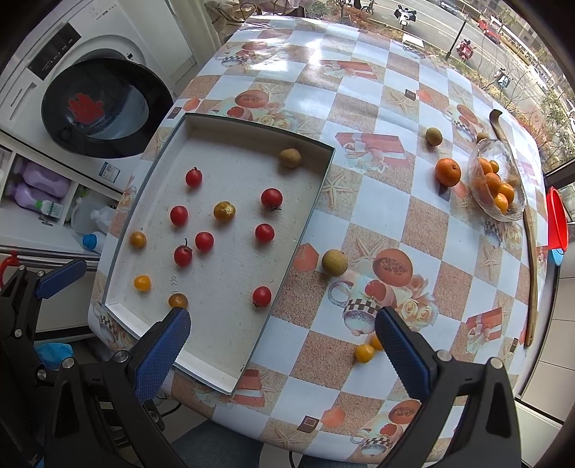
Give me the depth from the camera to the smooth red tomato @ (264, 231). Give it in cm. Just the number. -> 22.7
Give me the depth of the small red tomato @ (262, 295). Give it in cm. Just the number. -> 21.9
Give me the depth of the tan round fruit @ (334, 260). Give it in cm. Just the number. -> 21.3
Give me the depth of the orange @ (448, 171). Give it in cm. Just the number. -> 20.9
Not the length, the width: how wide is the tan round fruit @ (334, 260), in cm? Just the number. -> 2.6
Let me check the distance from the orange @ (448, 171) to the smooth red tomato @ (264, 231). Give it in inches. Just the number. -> 9.5
